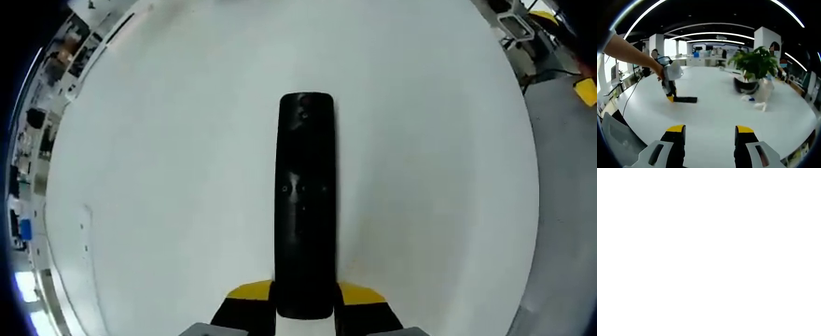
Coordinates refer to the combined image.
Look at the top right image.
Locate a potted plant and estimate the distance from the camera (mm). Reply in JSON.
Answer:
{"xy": [755, 64], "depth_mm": 371}

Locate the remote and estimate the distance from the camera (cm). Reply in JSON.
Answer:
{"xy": [685, 99], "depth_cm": 37.3}

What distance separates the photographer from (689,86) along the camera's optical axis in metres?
0.517

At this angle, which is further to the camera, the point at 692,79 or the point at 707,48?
the point at 707,48

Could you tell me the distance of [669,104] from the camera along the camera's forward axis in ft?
1.106

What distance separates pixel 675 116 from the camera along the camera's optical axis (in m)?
0.271

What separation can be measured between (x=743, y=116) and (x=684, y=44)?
6.875 meters

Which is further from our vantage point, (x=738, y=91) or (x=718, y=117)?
(x=738, y=91)

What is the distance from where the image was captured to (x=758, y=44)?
226.6cm

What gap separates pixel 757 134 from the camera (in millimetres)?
193

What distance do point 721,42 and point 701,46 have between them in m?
1.704

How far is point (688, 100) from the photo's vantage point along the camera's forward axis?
37.2cm

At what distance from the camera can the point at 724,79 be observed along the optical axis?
0.662m

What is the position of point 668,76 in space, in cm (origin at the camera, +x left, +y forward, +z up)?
(16.6, 26.2, 5.6)

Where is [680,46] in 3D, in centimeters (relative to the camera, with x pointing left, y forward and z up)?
(243.8, 512.1, 365.7)

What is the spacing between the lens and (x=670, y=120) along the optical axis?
0.250m

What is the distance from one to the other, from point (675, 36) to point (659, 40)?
1.591 m

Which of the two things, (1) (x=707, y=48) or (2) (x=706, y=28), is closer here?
(2) (x=706, y=28)

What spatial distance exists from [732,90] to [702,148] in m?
0.392
